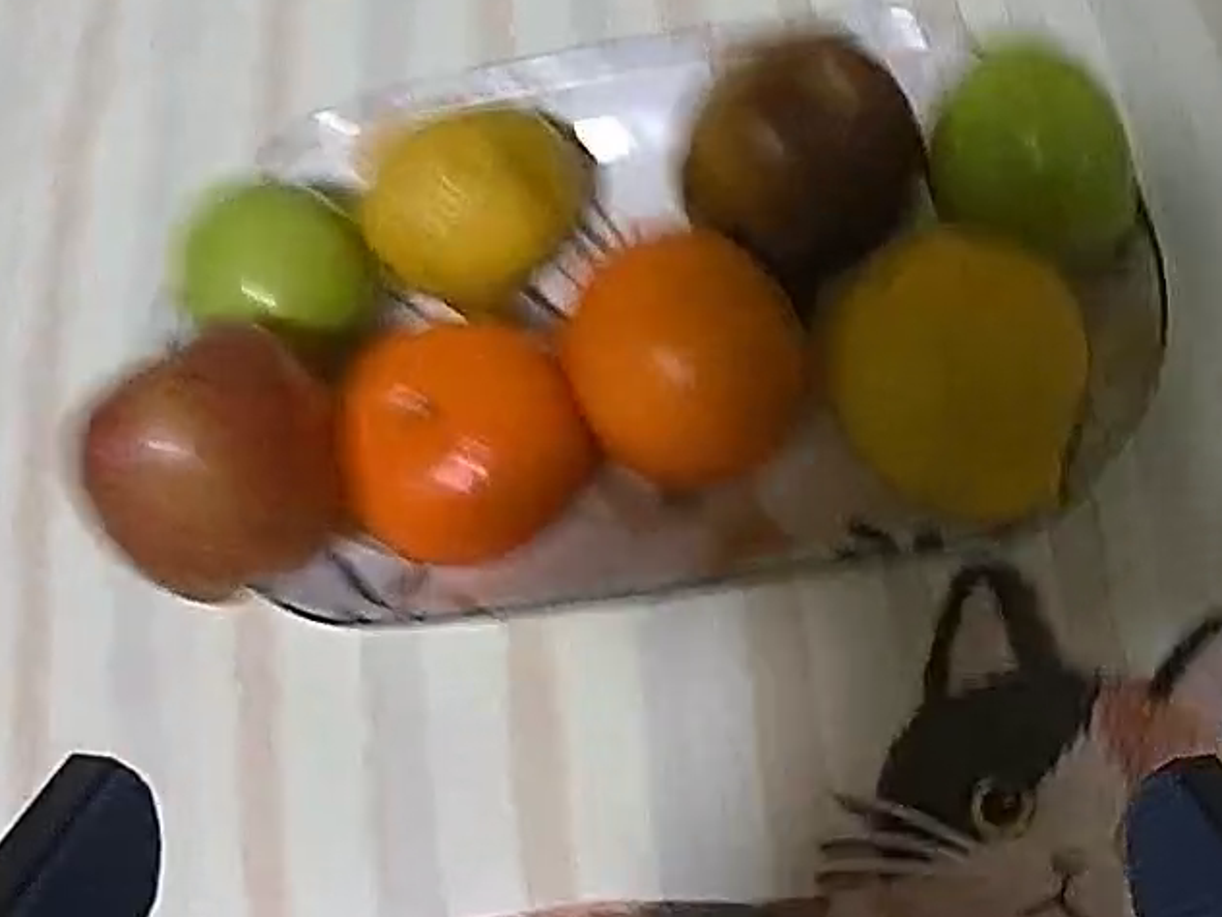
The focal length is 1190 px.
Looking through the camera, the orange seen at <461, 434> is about 10.7 inches away.
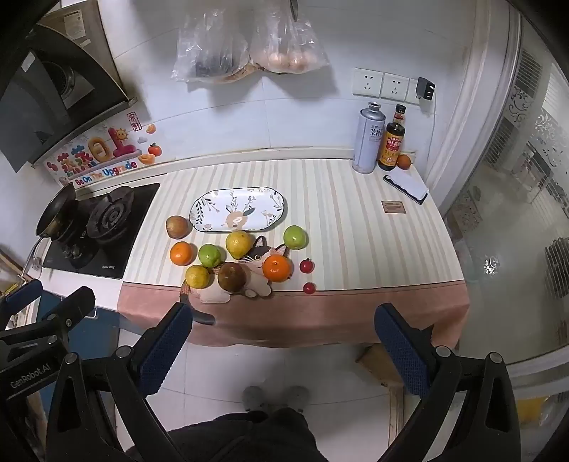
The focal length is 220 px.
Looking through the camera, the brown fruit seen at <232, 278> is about 18.3 inches away.
